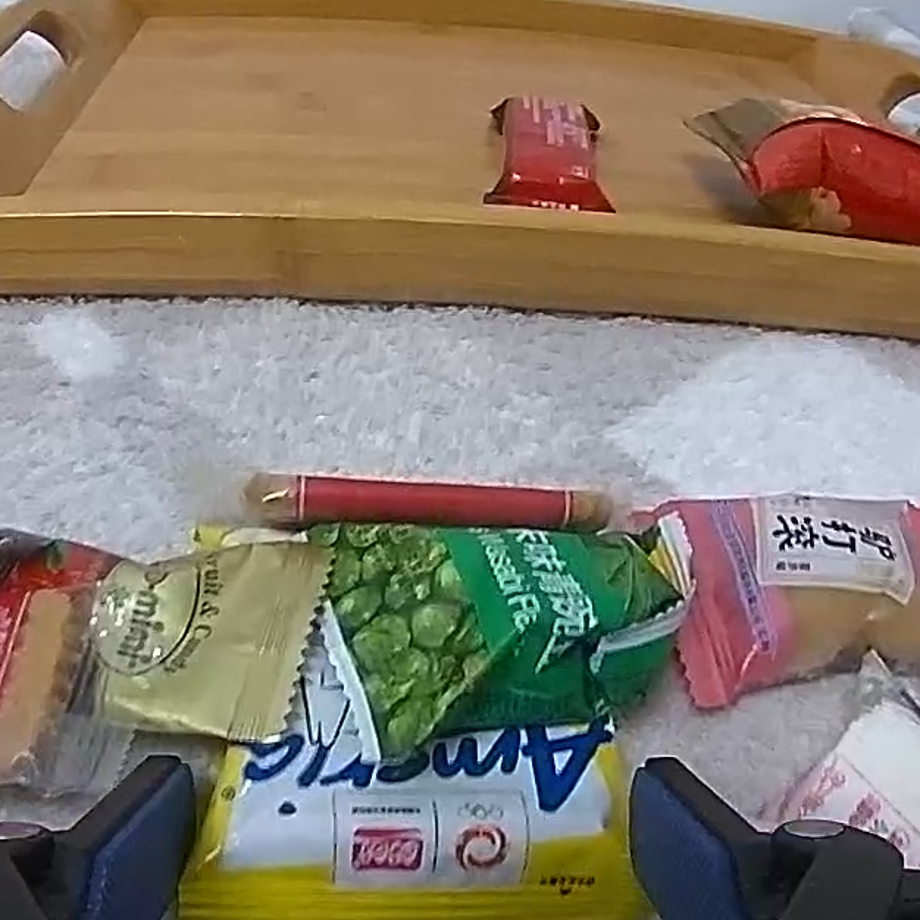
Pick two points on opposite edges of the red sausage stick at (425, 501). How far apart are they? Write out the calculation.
Real span ≈ 6.6 cm
Edges: (241, 500), (615, 503)
Span in the image = √((615 - 241)² + (503 - 500)²) = 374 px
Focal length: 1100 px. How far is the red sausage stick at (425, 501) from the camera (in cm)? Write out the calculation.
Depth = focal length × real span / span in the image = 1100 × 6.6 / 374 = 19.4 cm
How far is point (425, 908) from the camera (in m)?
0.15
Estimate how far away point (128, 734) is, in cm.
16.3
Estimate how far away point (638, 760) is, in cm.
18.6
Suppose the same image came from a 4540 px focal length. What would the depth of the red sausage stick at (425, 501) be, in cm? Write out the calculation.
Depth = focal length × real span / span in the image = 4540 × 6.6 / 374 = 80.1 cm
